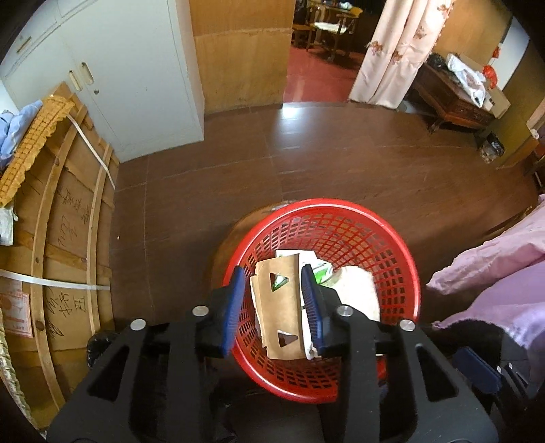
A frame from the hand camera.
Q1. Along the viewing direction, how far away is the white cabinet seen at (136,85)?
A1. Estimated at 54.3 cm.

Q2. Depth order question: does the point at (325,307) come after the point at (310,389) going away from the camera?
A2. No

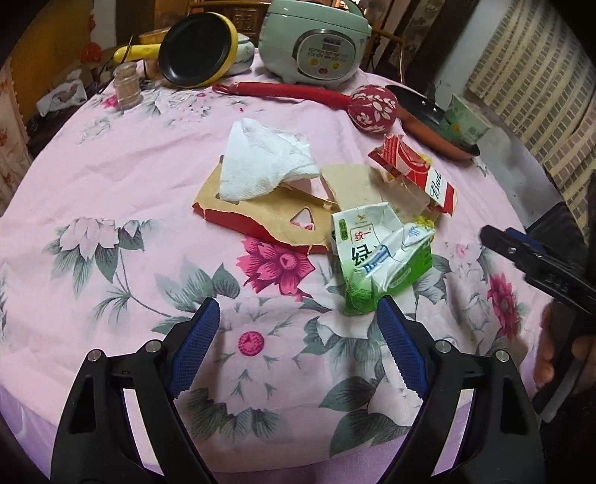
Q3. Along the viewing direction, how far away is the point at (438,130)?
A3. Estimated at 37.2 cm.

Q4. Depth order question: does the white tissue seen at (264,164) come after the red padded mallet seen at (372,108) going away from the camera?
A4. No

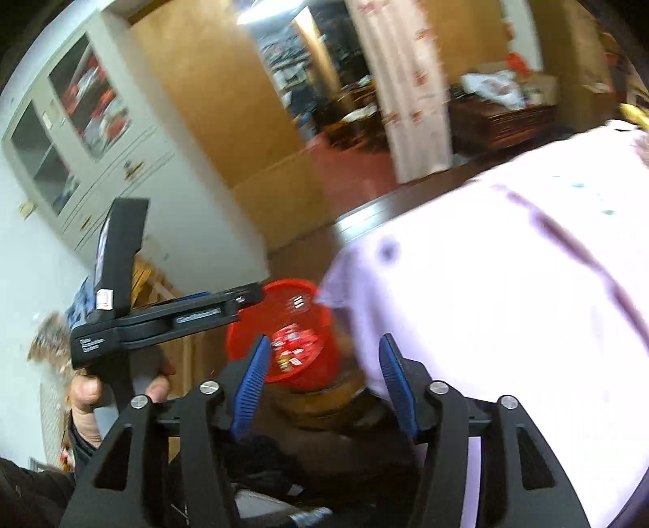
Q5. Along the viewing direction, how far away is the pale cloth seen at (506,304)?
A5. Estimated at 14.0 cm.

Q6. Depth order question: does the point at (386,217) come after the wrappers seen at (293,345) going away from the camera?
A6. Yes

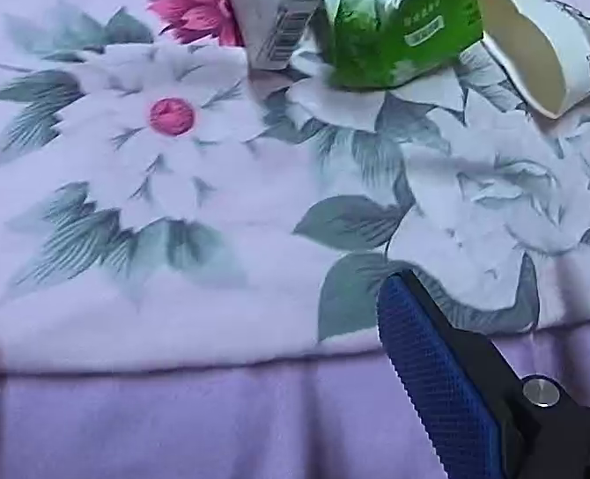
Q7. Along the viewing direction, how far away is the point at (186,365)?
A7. Estimated at 16.0 cm.

